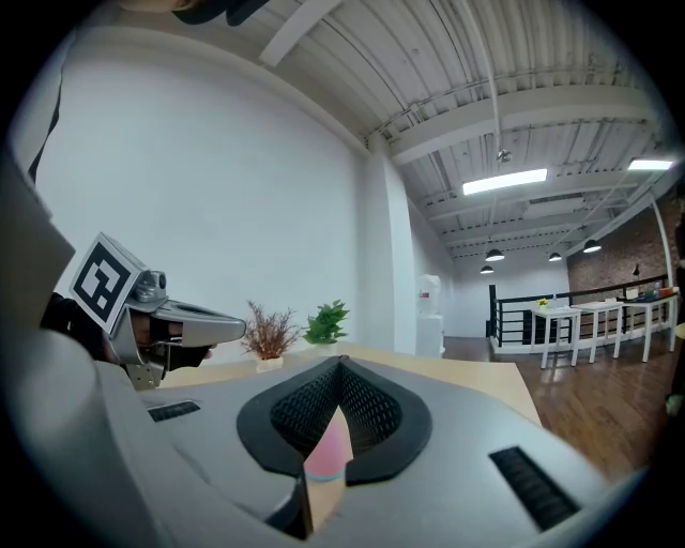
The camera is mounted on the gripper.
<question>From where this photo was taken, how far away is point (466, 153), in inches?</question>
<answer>61.3</answer>
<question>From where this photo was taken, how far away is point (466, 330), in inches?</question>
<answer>147.9</answer>
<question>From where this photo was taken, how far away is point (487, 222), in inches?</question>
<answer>120.2</answer>
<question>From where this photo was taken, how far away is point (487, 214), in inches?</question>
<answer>108.9</answer>
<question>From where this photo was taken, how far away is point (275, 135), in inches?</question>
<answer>32.5</answer>
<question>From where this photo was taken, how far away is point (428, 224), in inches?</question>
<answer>123.2</answer>
